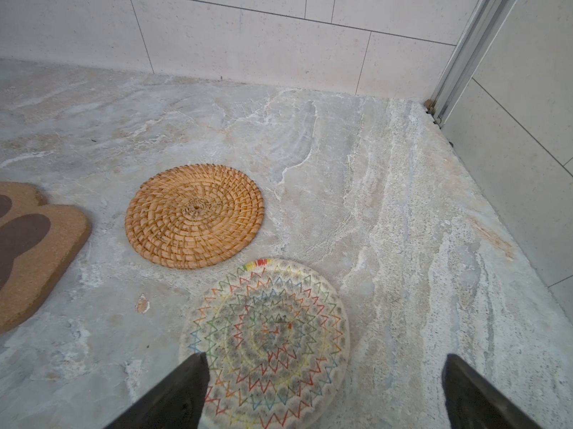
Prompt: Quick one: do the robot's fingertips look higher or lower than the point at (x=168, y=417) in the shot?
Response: higher

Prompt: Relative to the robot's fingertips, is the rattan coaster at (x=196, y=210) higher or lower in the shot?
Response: higher

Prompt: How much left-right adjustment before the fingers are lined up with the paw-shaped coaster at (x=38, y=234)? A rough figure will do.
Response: 0.20 m to the left

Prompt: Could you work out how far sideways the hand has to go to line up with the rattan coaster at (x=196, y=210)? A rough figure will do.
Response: 0.10 m to the left

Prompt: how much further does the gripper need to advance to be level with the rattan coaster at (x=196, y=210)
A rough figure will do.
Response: 0.13 m

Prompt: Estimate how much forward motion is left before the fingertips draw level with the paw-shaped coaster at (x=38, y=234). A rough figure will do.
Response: 0.09 m

